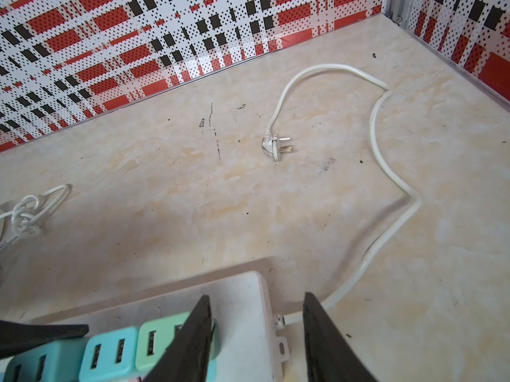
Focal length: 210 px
- Project the fingertip-to-white power strip near column 241, row 297 vector onto the approach axis: how long is it (cm)? Answer in JSON.
- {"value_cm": 6.1}
